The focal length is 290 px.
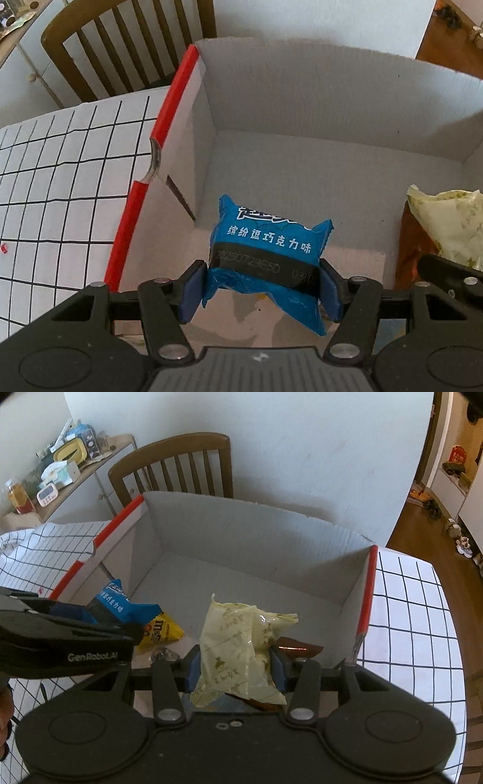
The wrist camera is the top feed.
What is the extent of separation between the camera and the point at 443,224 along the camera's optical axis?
130 mm

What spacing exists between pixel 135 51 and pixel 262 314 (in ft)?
2.489

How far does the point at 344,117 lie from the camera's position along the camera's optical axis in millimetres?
239

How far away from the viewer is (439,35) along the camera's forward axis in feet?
4.921

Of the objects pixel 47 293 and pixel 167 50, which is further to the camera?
pixel 167 50

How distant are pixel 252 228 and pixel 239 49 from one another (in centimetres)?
13.6

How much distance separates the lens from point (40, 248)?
0.252 m

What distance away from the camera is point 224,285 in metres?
0.133

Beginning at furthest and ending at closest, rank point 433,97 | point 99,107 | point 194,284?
point 99,107 > point 433,97 > point 194,284

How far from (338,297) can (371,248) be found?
15.1cm

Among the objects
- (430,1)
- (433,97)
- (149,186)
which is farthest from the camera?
(430,1)

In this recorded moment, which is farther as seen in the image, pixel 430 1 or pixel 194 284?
pixel 430 1

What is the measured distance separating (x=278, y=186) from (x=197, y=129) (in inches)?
3.38

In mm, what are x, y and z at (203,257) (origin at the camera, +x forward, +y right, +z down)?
(234, -31, 51)

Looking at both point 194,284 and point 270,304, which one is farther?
point 270,304

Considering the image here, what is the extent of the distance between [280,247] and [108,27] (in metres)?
0.750

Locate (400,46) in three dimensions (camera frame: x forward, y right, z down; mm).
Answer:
(928, 628, -605)

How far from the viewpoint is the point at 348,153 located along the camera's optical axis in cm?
26.3

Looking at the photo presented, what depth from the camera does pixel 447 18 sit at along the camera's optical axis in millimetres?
1527

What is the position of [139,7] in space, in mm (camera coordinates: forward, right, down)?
(606, -272, -489)

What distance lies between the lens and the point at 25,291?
233 mm

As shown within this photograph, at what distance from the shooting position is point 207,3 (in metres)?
0.648

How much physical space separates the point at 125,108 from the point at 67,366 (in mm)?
321
